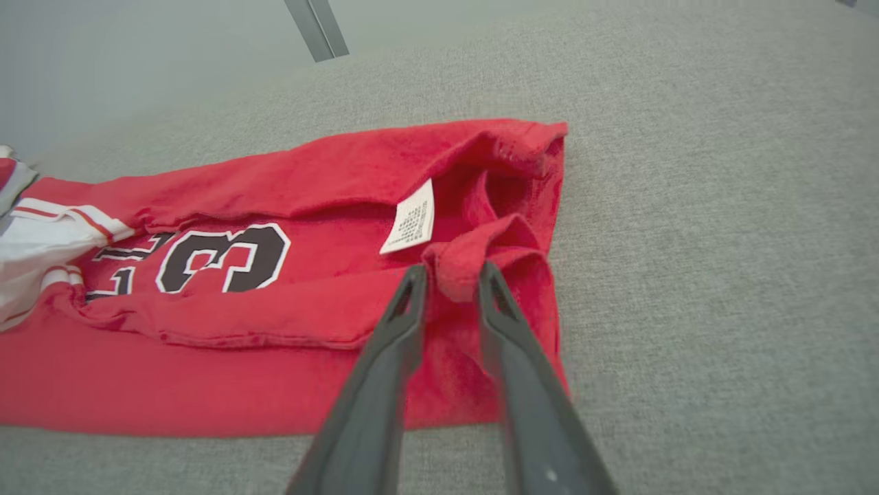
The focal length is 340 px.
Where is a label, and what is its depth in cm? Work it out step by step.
Pixel: (410, 218)
Edge pixels: (404, 249), (430, 178)
Size in the image = √((430 - 404)² + (249 - 178)²) = 76 px
True size ≈ 3.4 cm
Distance = focal length · true size / size in the image = 340 · 3.4 / 76 = 15.2 cm
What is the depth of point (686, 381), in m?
0.115
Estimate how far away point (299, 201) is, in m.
0.184
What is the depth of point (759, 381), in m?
0.110
